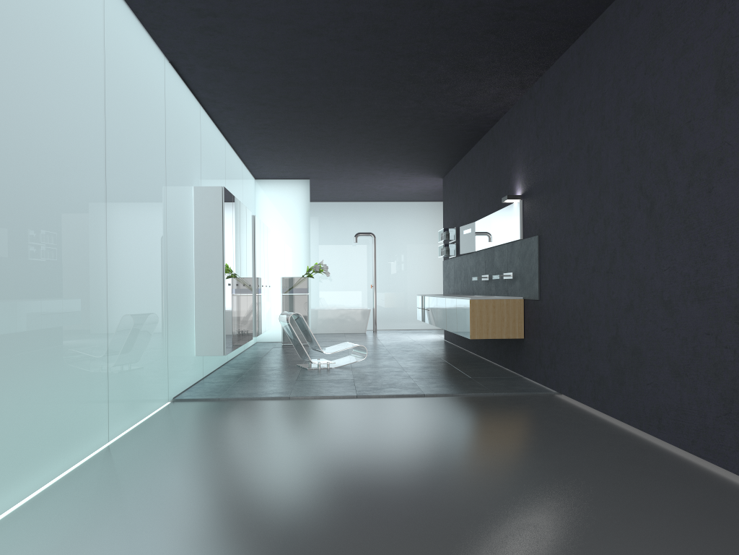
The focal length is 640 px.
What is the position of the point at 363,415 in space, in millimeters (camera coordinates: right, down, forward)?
(-60, 1208, 6259)

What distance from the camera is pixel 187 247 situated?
26.3 ft

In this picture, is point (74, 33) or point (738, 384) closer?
point (738, 384)

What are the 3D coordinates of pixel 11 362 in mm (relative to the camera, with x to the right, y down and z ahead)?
(-2034, 403, 3639)

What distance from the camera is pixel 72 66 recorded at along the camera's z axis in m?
4.52

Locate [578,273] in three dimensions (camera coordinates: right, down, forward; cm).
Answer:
(219, -19, 670)

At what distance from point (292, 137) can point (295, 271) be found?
458 cm

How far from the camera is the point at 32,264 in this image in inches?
153

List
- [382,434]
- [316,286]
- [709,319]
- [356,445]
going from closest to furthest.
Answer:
1. [709,319]
2. [356,445]
3. [382,434]
4. [316,286]

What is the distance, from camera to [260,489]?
395cm

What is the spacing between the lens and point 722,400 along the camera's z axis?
4219 millimetres

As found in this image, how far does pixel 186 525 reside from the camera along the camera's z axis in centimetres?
337

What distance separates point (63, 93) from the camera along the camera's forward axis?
437cm

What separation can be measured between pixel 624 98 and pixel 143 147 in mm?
4466

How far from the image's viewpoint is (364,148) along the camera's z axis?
38.5 ft

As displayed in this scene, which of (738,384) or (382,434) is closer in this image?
(738,384)

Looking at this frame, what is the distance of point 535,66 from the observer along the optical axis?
7.48 meters

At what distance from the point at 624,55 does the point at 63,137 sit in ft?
15.1

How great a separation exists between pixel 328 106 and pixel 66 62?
4954mm

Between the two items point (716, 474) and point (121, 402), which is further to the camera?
point (121, 402)

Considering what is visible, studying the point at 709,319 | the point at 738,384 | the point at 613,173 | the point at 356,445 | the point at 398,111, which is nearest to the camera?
the point at 738,384

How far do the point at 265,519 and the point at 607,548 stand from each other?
5.67 ft

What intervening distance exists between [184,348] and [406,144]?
5755 mm
